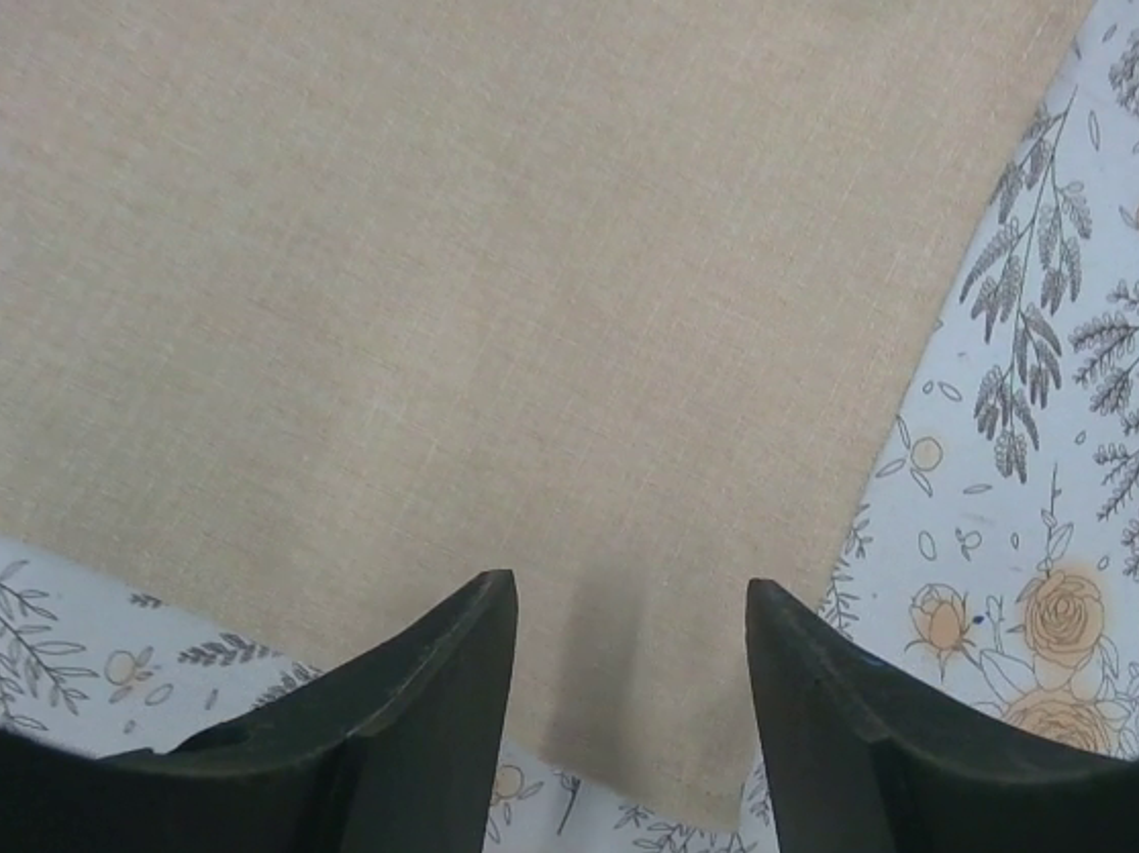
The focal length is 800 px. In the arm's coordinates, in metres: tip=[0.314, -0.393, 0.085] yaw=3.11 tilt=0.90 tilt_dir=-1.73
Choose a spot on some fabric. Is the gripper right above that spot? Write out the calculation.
Fabric: pixel (394, 296)
Where the gripper would land: (593, 569)
Gap right in the picture ≈ -0.050 m
Gap up in the picture ≈ 0.067 m
Picture right, in the arm's axes = (cos(yaw), sin(yaw)) = (cos(3.11), sin(3.11)) = (-1.000, 0.032)
Picture up, in the arm's axes = (-sin(yaw), cos(yaw)) = (-0.032, -1.000)
Move = gap right × picture right + gap up × picture up = -0.050 × (-1.000, 0.032) + 0.067 × (-0.032, -1.000) = (0.048, -0.069) m
Goal = tip + move = (0.314, -0.393) + (0.048, -0.069) = (0.362, -0.462) m
Distance to move = √(0.048² + (-0.069)²) = 0.084 m
Lined up (within 0.02 m)? 0.084 ≥ 0.02, so no
